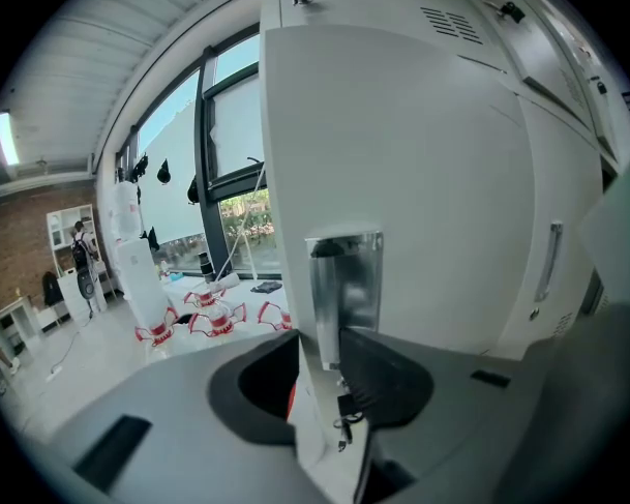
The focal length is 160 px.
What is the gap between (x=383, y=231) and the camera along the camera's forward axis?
9.0cm

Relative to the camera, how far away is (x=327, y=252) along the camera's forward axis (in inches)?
3.47

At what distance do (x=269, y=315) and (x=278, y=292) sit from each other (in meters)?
0.355

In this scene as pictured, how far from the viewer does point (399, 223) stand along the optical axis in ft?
0.290

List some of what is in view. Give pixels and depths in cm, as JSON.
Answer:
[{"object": "door", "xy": [420, 178], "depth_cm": 8.2}, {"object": "shiny latch plate", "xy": [348, 282], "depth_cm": 9.2}]

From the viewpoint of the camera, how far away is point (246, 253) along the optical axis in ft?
3.804

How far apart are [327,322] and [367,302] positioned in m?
0.029

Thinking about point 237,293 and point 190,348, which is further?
point 237,293

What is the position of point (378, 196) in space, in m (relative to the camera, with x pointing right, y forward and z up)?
(0.038, 0.086, 0.034)

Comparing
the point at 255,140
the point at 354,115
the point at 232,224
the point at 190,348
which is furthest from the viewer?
the point at 232,224

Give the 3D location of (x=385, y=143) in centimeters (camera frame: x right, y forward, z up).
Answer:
(4.3, 7.9, 6.7)

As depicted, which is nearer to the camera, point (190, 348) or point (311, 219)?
point (311, 219)

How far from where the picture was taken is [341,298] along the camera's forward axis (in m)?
0.093

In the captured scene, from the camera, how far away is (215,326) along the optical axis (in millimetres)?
446

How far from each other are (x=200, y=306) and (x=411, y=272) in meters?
0.819

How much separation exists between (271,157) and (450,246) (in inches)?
5.22

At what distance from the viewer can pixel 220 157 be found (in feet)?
3.072

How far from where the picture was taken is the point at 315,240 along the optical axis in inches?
3.43
